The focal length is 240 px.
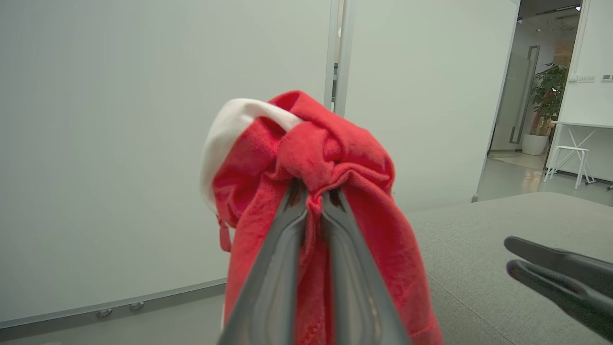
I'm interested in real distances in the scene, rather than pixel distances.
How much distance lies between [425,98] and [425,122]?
0.335 feet

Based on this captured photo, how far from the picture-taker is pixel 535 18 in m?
3.602

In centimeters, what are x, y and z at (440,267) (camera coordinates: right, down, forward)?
(27.3, 21.1, 47.7)

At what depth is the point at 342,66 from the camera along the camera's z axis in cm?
77.9

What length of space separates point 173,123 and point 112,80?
15.6cm

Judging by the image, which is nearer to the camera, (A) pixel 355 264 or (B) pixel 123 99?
(A) pixel 355 264

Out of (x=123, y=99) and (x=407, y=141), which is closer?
(x=123, y=99)

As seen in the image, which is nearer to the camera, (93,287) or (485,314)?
(485,314)

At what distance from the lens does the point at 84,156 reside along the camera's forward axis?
0.533 m

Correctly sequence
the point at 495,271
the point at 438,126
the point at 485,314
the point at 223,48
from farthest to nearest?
the point at 438,126
the point at 223,48
the point at 495,271
the point at 485,314

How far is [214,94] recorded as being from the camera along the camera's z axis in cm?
62.8

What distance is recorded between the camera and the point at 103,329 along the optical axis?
2.043 feet

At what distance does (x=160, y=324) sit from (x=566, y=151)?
4.596 meters

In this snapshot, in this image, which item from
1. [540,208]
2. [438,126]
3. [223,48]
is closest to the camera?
[223,48]

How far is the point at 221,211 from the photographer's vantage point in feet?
0.341

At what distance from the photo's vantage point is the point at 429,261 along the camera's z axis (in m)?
0.495

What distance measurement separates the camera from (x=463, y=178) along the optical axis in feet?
4.040

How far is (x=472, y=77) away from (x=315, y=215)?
1321mm

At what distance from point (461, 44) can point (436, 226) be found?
2.763ft

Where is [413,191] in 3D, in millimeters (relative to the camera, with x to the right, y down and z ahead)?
(483, 123, 1077)

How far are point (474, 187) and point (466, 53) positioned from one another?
712 mm

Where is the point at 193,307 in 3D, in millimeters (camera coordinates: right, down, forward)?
(-364, 453, 729)

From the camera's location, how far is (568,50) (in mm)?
3651
